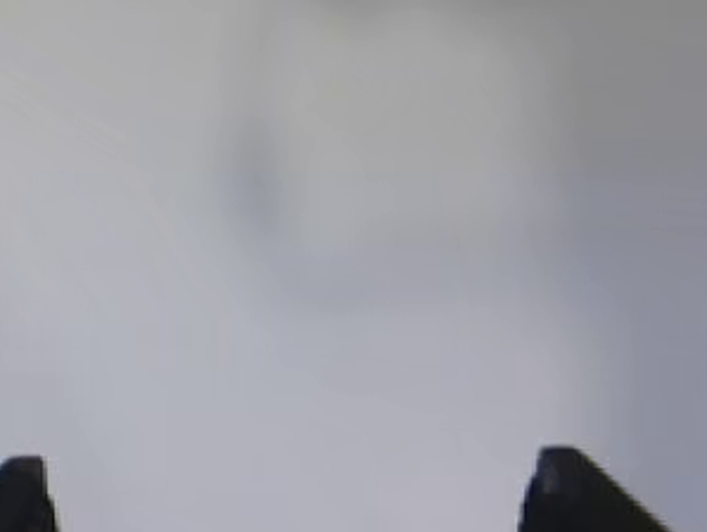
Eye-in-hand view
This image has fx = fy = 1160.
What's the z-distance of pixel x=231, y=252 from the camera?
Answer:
35.6 cm
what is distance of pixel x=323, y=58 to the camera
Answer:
34.9 cm
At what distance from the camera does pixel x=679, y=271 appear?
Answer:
34.2 cm
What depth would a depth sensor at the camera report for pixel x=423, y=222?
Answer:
34.9 cm
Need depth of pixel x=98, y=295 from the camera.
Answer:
36.2 cm
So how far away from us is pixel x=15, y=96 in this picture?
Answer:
36.1 cm
